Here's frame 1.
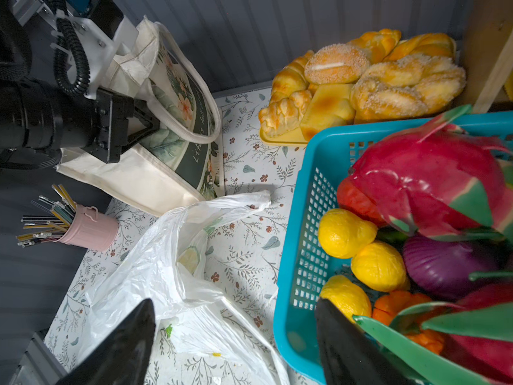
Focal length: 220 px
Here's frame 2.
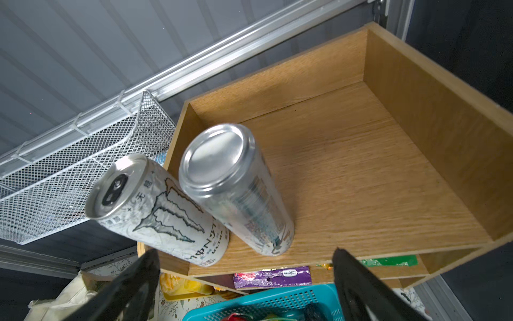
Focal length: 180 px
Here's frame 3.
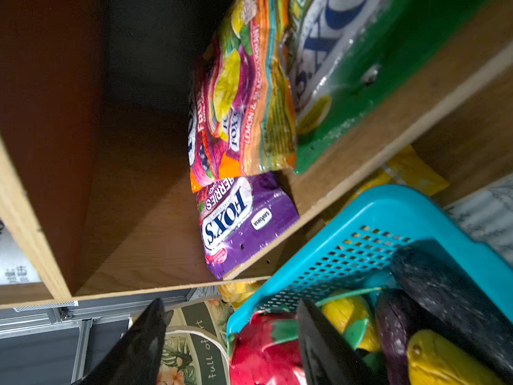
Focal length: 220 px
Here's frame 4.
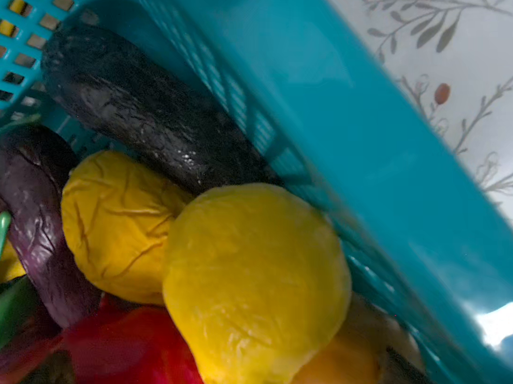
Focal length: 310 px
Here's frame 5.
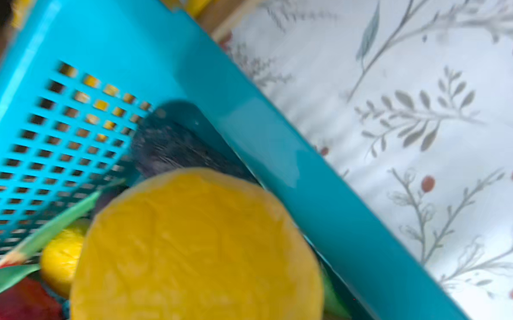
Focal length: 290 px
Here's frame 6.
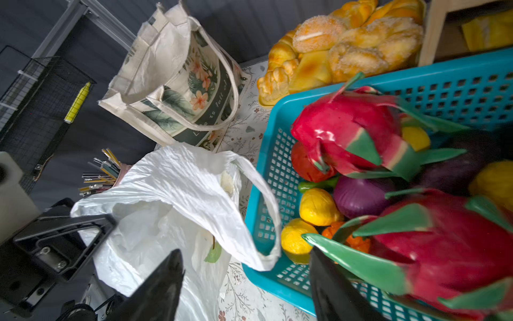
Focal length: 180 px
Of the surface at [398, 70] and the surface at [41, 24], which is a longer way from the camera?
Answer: the surface at [41, 24]
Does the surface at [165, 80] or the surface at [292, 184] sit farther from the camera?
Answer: the surface at [165, 80]
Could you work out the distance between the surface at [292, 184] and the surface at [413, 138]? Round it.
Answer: 17 cm
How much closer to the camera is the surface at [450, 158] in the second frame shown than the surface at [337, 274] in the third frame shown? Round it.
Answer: 9 cm
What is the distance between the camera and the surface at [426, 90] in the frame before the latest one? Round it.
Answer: 17 cm
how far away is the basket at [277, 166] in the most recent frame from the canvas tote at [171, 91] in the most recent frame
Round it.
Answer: 22 cm
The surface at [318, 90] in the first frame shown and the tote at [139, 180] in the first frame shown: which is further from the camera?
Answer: the surface at [318, 90] in the first frame shown
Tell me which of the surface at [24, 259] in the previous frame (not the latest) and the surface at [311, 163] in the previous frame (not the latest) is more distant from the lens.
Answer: the surface at [24, 259] in the previous frame (not the latest)
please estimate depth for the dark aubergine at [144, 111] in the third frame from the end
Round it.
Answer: 11 cm
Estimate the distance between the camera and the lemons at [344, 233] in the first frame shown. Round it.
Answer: 26 cm
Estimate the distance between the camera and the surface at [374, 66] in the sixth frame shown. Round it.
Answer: 25 cm
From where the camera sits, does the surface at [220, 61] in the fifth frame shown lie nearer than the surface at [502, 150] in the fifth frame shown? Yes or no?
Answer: yes
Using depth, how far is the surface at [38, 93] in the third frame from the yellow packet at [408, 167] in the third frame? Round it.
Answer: 27 cm
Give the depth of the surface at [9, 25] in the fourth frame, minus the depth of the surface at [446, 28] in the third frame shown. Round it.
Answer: 3 cm
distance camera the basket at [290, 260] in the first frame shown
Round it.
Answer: 25 cm
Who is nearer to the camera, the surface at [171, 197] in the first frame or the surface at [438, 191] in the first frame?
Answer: the surface at [438, 191] in the first frame
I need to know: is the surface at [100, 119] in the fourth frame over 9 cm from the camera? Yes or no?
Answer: yes
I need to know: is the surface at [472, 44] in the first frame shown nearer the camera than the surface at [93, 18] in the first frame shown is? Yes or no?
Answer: no
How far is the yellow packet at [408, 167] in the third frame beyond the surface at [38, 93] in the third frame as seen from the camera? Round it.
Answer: 15 cm
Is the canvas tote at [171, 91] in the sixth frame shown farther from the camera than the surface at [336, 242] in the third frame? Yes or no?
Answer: yes
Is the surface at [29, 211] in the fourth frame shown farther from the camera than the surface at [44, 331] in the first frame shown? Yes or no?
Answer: no
